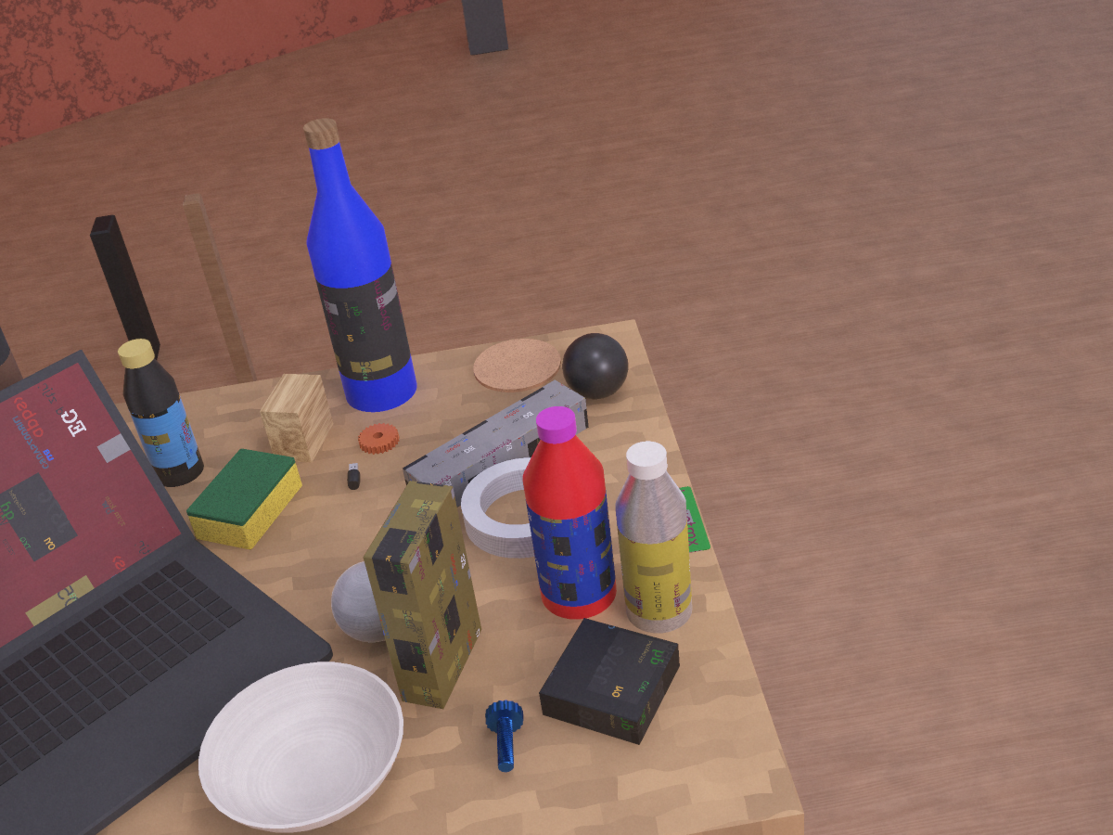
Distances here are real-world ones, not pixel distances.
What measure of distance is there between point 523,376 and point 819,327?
143.0 centimetres

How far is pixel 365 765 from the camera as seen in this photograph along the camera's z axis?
3.136ft

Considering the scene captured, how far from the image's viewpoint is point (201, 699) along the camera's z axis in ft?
3.336

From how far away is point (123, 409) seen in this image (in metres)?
1.376

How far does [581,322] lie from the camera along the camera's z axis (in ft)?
9.034

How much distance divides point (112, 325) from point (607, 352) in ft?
6.604

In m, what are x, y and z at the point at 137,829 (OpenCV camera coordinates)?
(-0.306, 0.302, 0.937)

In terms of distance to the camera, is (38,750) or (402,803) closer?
(402,803)

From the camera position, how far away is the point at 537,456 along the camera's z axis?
987mm

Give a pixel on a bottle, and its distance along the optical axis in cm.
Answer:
(356,283), 123.1 cm

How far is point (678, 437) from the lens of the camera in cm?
240.2

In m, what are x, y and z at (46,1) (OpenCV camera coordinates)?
(-1.495, -1.220, 3.758)

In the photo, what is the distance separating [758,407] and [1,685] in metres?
1.648

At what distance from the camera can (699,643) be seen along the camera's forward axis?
1.023m

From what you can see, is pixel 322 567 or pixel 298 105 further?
pixel 298 105

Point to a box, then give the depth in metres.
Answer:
(610, 680), 0.967 metres

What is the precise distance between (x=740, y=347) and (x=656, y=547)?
5.510 ft

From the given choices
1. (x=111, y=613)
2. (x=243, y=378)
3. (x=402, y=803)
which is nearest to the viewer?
(x=402, y=803)

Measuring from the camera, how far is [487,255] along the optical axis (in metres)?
3.028
